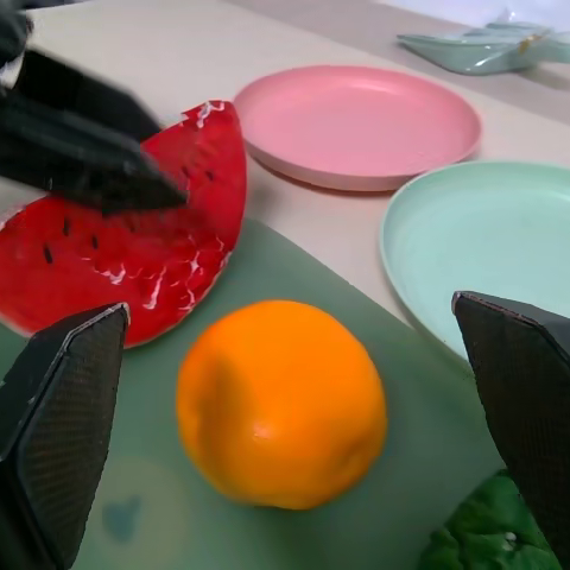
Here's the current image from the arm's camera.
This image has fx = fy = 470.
width (the round orange): 71 millimetres.
